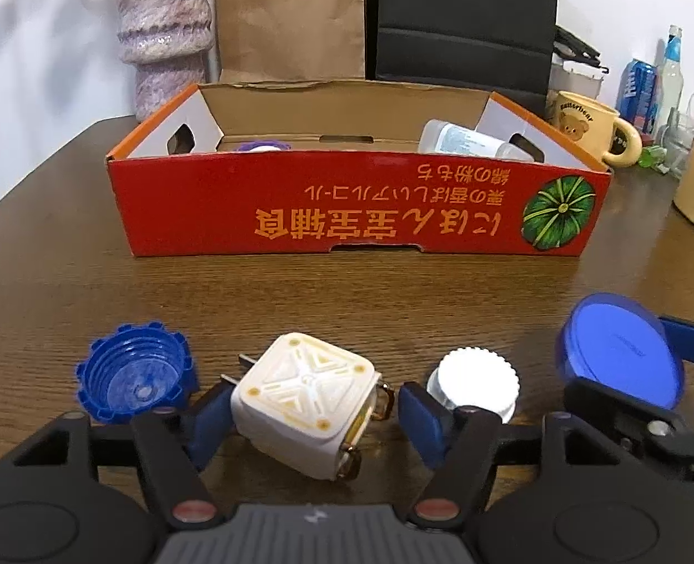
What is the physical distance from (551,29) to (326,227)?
48.6cm

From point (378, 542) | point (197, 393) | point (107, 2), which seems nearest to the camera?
point (378, 542)

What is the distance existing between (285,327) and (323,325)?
2.0 cm

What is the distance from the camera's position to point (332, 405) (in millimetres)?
129

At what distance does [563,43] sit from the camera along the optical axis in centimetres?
47.9

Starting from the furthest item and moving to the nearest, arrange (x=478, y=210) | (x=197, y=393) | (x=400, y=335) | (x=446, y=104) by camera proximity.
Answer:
(x=446, y=104)
(x=478, y=210)
(x=400, y=335)
(x=197, y=393)

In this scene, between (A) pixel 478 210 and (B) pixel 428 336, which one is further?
(A) pixel 478 210

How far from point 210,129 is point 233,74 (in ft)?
0.640

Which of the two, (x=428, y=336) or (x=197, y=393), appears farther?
(x=428, y=336)

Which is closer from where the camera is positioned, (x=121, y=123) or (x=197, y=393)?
(x=197, y=393)

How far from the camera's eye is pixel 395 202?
0.797 ft

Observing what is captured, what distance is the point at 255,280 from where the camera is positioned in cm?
24.1

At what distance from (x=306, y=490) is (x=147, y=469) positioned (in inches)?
3.45

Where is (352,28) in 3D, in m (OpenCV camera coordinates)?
(0.013, -0.345, 0.488)

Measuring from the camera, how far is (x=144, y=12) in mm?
392

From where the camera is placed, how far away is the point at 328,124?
1.418ft

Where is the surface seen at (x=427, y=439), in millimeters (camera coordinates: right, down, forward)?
(24, 45, 112)

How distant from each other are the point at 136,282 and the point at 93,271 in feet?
0.132

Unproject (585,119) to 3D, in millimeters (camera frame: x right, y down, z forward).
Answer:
(325, -218, 461)

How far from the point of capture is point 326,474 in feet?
0.411

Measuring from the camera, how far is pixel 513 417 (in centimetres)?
17.2

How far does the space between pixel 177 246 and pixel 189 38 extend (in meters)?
0.362

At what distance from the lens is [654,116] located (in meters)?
0.589
